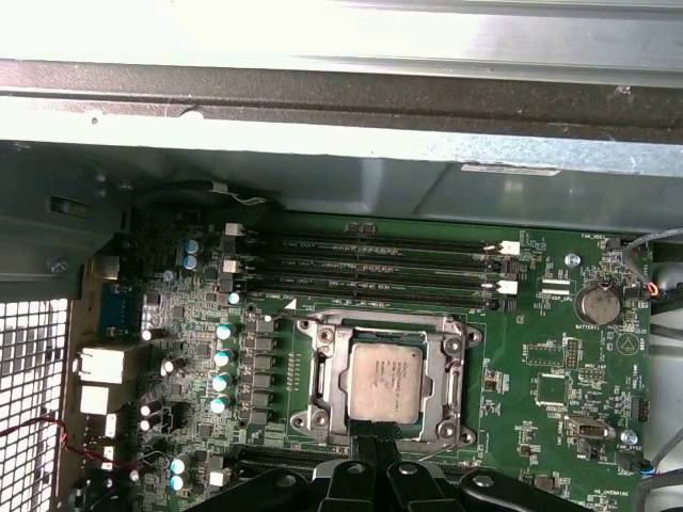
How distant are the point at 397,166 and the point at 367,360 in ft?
0.408

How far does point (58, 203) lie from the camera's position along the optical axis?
0.529 ft

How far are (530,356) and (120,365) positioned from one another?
0.221 meters

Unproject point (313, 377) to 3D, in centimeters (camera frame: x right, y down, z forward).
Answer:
(-1.6, 6.3, 23.2)

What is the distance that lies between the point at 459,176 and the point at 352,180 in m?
0.048

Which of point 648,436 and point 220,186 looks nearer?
point 220,186

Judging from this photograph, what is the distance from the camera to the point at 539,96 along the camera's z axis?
0.294 feet

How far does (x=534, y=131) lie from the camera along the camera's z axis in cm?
9.1

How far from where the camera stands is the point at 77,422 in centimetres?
22.2

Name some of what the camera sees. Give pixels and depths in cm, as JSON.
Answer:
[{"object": "cpu cover", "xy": [321, 373], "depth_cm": 23.5}, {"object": "round coin battery", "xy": [598, 305], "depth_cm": 22.6}]

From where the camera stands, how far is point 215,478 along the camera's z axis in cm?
22.2

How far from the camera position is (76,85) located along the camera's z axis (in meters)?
0.096

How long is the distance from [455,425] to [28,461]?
0.686 ft

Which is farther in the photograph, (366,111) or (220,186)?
(220,186)

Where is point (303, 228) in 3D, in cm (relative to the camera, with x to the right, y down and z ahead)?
(-2.2, -1.9, 24.3)

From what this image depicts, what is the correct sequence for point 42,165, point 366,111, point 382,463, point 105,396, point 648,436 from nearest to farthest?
point 366,111 → point 382,463 → point 42,165 → point 105,396 → point 648,436

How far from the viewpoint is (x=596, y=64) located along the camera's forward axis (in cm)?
25.3

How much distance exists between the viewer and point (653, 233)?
20.6 centimetres
